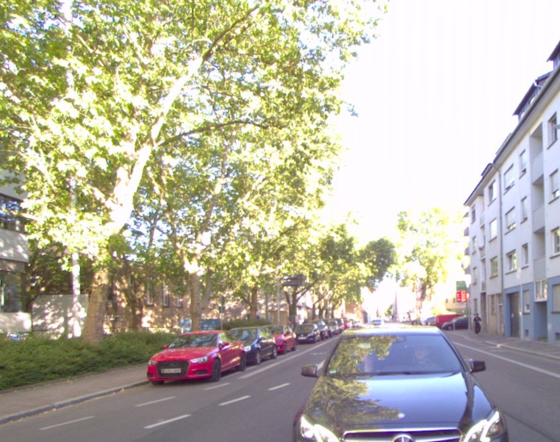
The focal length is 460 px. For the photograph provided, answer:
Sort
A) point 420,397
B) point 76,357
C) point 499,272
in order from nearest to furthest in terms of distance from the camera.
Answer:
point 420,397, point 76,357, point 499,272

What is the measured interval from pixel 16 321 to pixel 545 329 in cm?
3087

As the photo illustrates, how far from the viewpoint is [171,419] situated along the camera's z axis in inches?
326

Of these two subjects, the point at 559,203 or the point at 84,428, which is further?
the point at 559,203

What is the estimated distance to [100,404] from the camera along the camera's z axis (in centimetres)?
1088

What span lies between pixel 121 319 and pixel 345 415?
44898 mm

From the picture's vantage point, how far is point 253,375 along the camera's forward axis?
1436 cm

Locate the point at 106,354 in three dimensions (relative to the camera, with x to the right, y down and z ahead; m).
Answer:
(-5.39, 4.39, 15.52)

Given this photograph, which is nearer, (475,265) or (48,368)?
(48,368)

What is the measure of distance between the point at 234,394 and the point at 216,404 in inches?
47.0

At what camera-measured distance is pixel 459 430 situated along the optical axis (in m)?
3.12

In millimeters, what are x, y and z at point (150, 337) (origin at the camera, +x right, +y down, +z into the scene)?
(-5234, 5033, 20120)

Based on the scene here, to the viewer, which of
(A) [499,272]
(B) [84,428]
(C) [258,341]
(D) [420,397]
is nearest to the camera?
(D) [420,397]

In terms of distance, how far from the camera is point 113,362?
50.6ft

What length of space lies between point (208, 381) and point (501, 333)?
86.9 feet

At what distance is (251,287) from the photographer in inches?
1365

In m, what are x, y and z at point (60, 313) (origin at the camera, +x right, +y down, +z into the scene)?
(-17.13, 7.94, 40.63)

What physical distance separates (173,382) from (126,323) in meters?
36.2

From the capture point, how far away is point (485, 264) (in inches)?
1464

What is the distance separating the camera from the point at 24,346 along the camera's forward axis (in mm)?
14303

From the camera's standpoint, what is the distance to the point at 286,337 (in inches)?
884

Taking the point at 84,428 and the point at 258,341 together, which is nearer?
the point at 84,428

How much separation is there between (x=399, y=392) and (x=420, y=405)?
0.43 meters
